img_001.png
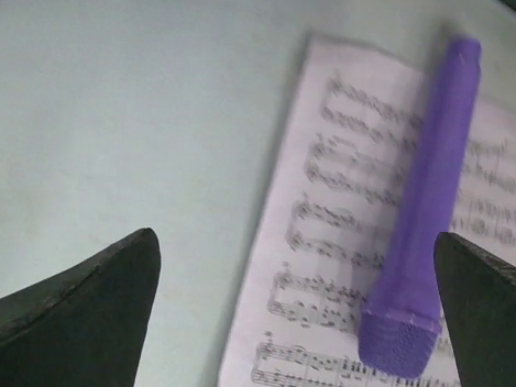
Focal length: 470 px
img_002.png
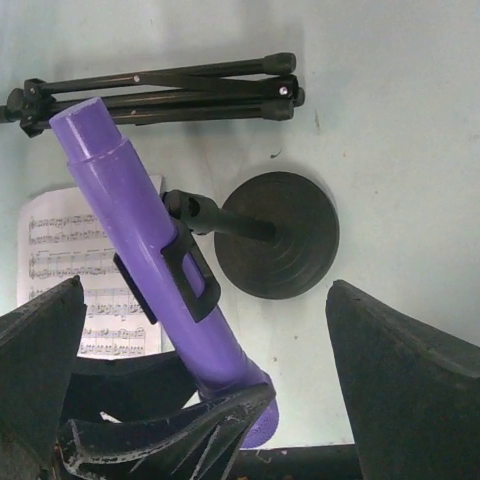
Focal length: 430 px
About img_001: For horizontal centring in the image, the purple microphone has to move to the left.
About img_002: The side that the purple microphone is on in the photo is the left.
